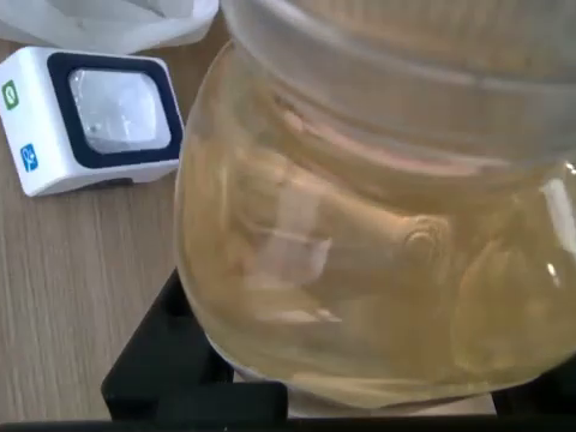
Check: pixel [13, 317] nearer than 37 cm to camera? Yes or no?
Yes
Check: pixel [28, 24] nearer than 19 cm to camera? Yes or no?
No
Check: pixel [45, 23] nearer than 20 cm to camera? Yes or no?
No
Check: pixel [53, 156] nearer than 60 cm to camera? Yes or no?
Yes
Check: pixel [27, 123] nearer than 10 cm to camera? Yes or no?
No
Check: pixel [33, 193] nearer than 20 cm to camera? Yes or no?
No
